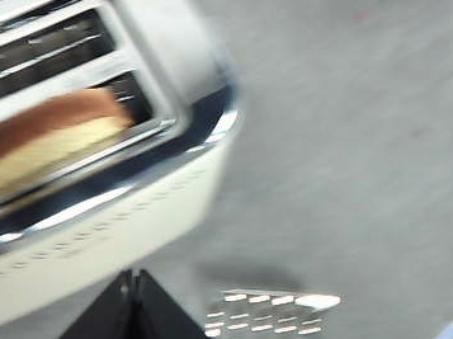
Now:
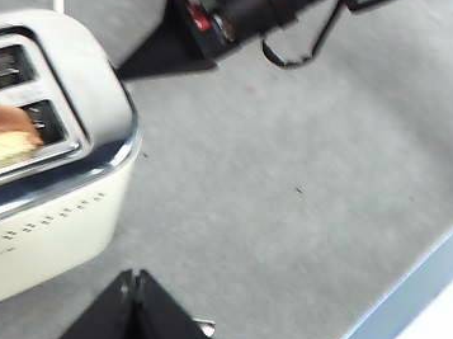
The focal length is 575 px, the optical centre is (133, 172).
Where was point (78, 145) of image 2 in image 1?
[169, 122]
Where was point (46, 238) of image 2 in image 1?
[140, 222]
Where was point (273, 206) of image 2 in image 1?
[392, 154]
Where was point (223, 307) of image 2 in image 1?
[338, 273]
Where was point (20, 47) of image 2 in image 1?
[96, 11]
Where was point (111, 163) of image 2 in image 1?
[208, 139]
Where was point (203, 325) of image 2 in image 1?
[318, 294]
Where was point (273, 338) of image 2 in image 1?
[400, 305]
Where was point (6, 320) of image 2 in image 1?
hidden
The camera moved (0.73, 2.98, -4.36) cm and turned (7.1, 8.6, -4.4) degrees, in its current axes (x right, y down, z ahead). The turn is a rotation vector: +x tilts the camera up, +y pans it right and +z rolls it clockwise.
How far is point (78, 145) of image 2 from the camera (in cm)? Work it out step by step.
Same point in image 1: (169, 122)
Lens distortion: small
Without the rotation = (169, 122) rotated by (-7.1, -8.6, 4.4) degrees = (84, 193)
Parallax in y = 193 - 145 = 48 px
Pixels from centre = 193 - 172 = 21 px
Depth = (focal length * move down - pixels from centre * move ahead) / parallax = (575 * 2.98 - 21 * (-4.36)) / 48 = (1713.5 - (-91.56)) / 48 = 1805.06 / 48 = 37.6 cm
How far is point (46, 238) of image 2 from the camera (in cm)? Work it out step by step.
Same point in image 1: (140, 222)
Lens distortion: small
Without the rotation = (140, 222) rotated by (-7.1, -8.6, 4.4) degrees = (46, 293)
Parallax in y = 293 - 238 = 55 px
Pixels from centre = 293 - 172 = 121 px
Depth = (focal length * move down - pixels from centre * move ahead) / parallax = (575 * 2.98 - 121 * (-4.36)) / 55 = (1713.5 - (-527.56)) / 55 = 2241.06 / 55 = 40.7 cm
